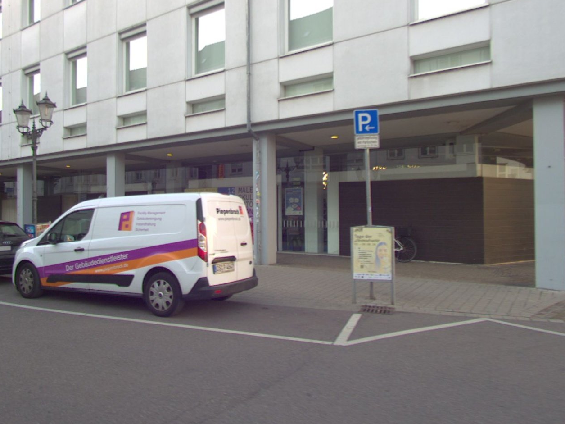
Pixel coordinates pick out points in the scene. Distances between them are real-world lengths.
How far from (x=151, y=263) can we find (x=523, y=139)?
1199 centimetres

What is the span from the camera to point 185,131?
12.9 metres

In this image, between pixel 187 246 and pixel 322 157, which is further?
pixel 322 157

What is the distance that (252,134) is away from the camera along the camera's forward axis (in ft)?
38.7

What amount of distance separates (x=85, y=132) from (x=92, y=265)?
10.9 meters

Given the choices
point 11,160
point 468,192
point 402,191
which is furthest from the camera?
point 11,160

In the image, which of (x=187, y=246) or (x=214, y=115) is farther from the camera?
(x=214, y=115)

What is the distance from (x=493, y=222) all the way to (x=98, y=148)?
12.4 meters

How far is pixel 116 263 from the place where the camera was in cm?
665

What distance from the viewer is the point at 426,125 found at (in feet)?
37.7

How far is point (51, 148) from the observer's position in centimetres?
1650

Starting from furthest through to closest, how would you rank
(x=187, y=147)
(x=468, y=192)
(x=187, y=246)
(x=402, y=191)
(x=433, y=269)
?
(x=187, y=147), (x=402, y=191), (x=468, y=192), (x=433, y=269), (x=187, y=246)

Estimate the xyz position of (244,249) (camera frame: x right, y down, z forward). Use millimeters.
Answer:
(-607, 580, 7075)

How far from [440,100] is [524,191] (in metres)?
5.11

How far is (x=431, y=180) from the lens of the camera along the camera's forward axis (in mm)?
12622

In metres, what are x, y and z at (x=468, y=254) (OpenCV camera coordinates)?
(4.66, 1.05, 12.18)

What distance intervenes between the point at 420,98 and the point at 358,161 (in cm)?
873

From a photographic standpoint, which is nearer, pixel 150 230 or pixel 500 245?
pixel 150 230

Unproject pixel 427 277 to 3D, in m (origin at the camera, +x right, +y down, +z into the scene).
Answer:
(3.04, 1.36, 10.16)

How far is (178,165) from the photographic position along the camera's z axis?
59.0 feet

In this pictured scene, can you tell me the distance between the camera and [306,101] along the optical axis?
1094cm

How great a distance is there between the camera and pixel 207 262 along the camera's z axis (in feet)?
20.3

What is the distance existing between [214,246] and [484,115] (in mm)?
7255
